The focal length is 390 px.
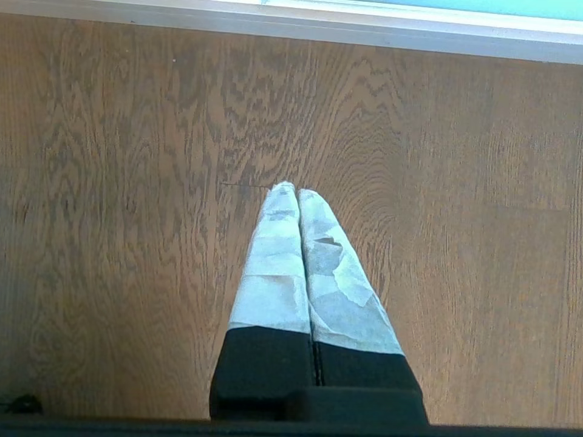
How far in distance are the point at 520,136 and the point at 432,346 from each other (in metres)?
0.34

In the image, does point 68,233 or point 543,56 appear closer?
point 68,233

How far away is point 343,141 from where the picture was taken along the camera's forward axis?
0.58 m

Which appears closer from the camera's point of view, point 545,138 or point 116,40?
point 116,40

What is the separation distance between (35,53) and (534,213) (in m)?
0.77

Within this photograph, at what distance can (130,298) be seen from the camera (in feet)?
1.81

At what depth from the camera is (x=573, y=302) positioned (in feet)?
2.06

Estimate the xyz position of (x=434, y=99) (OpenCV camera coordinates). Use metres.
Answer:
(0.207, -0.174, 0.590)

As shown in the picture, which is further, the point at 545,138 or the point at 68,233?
the point at 545,138

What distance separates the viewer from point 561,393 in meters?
0.63

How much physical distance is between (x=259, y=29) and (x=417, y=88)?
24.5cm

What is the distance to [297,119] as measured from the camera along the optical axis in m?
0.57

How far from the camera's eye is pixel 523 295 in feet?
2.02

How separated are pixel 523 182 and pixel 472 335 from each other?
241 mm

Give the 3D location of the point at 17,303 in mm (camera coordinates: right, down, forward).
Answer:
(-401, 125, 535)

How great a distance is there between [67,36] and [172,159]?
0.23 metres

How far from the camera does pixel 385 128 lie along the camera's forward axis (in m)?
0.58

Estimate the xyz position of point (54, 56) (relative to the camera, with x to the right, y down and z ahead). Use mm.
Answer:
(-343, -234, 534)

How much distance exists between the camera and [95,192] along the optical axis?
1.786ft

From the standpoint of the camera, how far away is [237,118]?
0.56 meters
